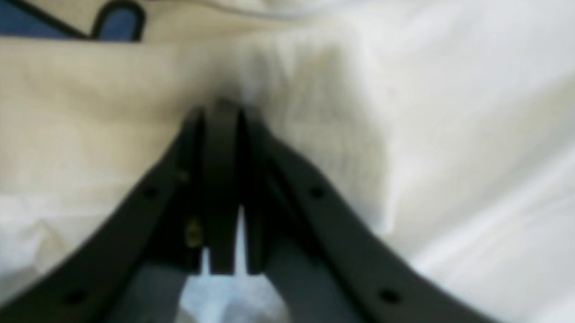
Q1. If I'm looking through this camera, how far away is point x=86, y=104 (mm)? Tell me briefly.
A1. Roughly 119 millimeters from the viewpoint.

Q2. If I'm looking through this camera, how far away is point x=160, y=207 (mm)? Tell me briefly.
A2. Roughly 77 millimeters from the viewpoint.

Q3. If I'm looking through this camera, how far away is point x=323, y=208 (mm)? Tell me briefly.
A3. Roughly 80 millimeters from the viewpoint.

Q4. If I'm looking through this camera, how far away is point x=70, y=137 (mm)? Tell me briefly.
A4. Roughly 120 millimeters from the viewpoint.

